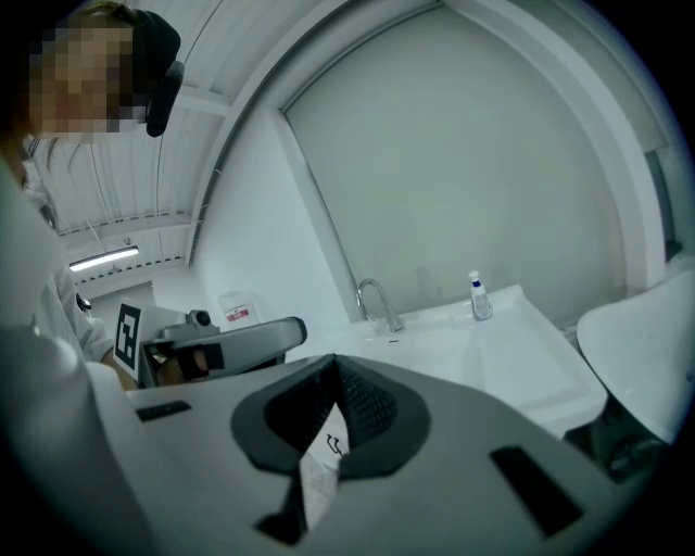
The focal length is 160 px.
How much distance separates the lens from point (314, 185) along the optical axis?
0.940 m

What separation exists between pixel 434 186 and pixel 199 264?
3.324m

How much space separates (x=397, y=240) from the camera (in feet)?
2.542

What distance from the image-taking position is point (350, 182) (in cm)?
83.1

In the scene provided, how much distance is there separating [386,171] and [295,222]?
1.816 ft

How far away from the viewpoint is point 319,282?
35.21 inches

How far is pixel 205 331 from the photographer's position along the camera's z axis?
14.6cm

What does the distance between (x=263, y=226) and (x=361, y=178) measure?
0.723 meters

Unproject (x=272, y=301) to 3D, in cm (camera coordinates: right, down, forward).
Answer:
(-55.5, 19.4, 118.0)

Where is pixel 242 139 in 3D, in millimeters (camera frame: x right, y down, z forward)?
(-874, -1168, 1021)

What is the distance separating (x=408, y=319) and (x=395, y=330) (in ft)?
0.251

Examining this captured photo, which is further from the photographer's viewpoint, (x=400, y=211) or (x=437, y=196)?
(x=400, y=211)

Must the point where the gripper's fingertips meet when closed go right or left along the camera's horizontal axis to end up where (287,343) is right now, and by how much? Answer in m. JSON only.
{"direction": "left", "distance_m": 0.036}

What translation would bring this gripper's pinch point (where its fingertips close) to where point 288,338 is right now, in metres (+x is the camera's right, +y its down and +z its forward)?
(-0.036, -0.006, 0.009)

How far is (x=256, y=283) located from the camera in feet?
4.087

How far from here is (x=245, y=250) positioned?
4.060 feet

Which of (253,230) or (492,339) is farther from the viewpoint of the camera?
(253,230)

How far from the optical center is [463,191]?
571 millimetres

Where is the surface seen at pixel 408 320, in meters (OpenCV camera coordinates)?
(0.272, 0.191, 0.657)

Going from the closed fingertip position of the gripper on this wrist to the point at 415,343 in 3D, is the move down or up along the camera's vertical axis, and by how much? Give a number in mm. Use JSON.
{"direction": "down", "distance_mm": 184}

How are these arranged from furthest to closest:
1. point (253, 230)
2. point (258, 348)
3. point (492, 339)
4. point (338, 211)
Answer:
point (253, 230) → point (338, 211) → point (492, 339) → point (258, 348)

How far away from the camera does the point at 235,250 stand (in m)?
1.351

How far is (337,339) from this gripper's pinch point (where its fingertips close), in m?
0.724

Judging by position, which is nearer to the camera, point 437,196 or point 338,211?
point 437,196

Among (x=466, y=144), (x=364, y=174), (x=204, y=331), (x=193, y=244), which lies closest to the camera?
(x=204, y=331)

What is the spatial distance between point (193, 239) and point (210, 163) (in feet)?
5.406

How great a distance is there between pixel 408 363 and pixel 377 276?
0.509 m
